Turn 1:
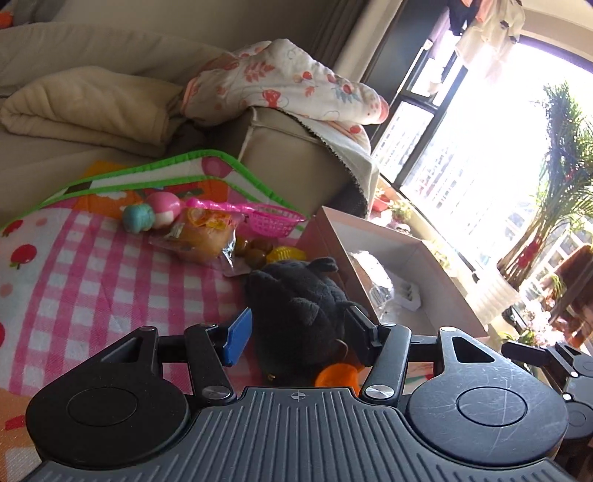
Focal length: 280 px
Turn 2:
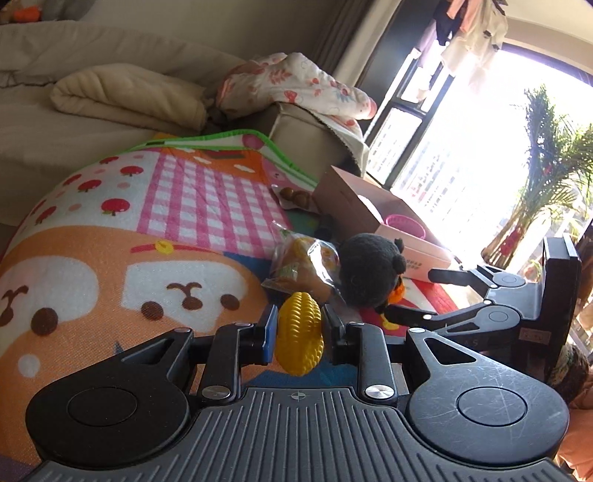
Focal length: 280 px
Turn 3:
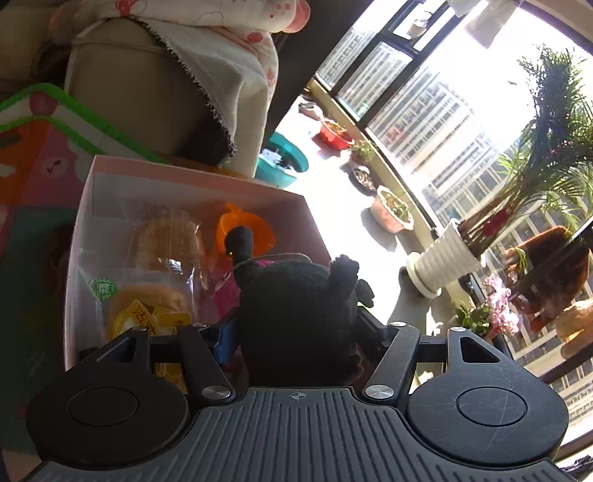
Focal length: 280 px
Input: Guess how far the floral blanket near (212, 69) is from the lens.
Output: 234 millimetres
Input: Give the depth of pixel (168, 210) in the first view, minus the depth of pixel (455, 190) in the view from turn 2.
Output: -2066 millimetres
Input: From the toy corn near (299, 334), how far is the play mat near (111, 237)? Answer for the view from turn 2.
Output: 181 millimetres
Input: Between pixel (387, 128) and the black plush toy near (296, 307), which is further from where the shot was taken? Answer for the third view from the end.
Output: Pixel (387, 128)
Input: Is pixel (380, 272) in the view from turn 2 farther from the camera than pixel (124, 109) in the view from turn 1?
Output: No
